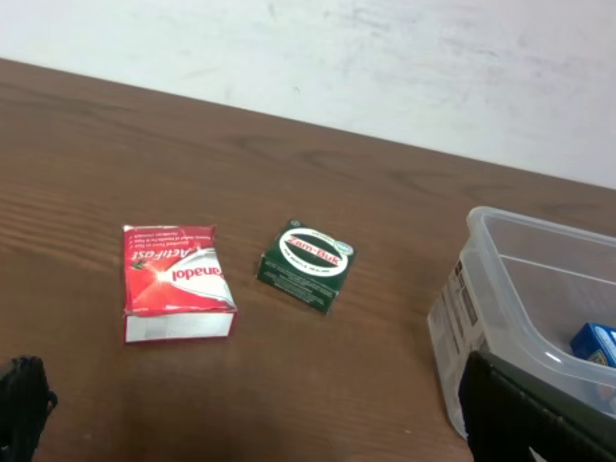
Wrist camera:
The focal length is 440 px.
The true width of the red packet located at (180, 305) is 2.5 inches.
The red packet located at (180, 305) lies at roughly 10.5 inches from the camera.
